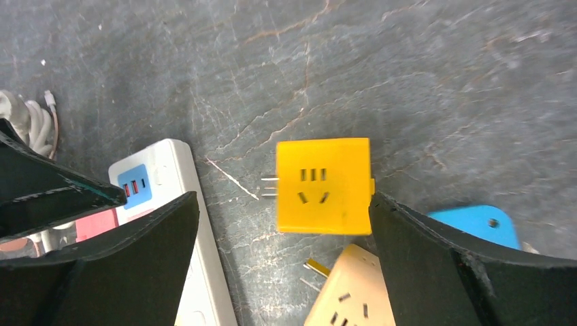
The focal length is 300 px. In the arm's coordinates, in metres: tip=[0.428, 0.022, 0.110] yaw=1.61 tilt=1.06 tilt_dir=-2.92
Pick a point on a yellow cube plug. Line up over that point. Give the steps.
Yellow cube plug: pixel (325, 183)
Going straight down, the gripper lands at: (302, 198)
Offset right in the image ≈ 0.014 m
Offset up in the image ≈ 0.008 m
Image right, in the arm's axes = (cos(yaw), sin(yaw)) = (cos(1.61), sin(1.61)) = (-0.039, 0.999)
Image up, in the arm's axes = (-sin(yaw), cos(yaw)) = (-0.999, -0.039)
Move = offset right × image right + offset up × image up = 0.014 × (-0.039, 0.999) + 0.008 × (-0.999, -0.039) = (-0.009, 0.014) m
Target = tip + move = (0.428, 0.022) + (-0.009, 0.014) = (0.419, 0.036) m
Distance to move = √((-0.009)² + 0.014²) = 0.017 m
Already lined up (within 0.02 m)? 0.017 < 0.02, so yes
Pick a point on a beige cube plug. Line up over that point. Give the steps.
Beige cube plug: pixel (351, 305)
Going straight down, the gripper lands at: (302, 198)
Offset right in the image ≈ 0.028 m
Offset up in the image ≈ -0.063 m
Image right, in the arm's axes = (cos(yaw), sin(yaw)) = (cos(1.61), sin(1.61)) = (-0.039, 0.999)
Image up, in the arm's axes = (-sin(yaw), cos(yaw)) = (-0.999, -0.039)
Move = offset right × image right + offset up × image up = 0.028 × (-0.039, 0.999) + (-0.063) × (-0.999, -0.039) = (0.062, 0.030) m
Target = tip + move = (0.428, 0.022) + (0.062, 0.030) = (0.490, 0.052) m
Distance to move = √(0.062² + 0.030²) = 0.069 m
Already lined up (within 0.02 m)? 0.069 ≥ 0.02, so no
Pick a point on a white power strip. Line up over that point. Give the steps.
White power strip: pixel (155, 176)
Going straight down, the gripper lands at: (302, 198)
Offset right in the image ≈ -0.142 m
Offset up in the image ≈ 0.021 m
Image right, in the arm's axes = (cos(yaw), sin(yaw)) = (cos(1.61), sin(1.61)) = (-0.039, 0.999)
Image up, in the arm's axes = (-sin(yaw), cos(yaw)) = (-0.999, -0.039)
Move = offset right × image right + offset up × image up = -0.142 × (-0.039, 0.999) + 0.021 × (-0.999, -0.039) = (-0.015, -0.143) m
Target = tip + move = (0.428, 0.022) + (-0.015, -0.143) = (0.413, -0.121) m
Distance to move = √((-0.015)² + (-0.143)²) = 0.144 m
Already lined up (within 0.02 m)? 0.144 ≥ 0.02, so no
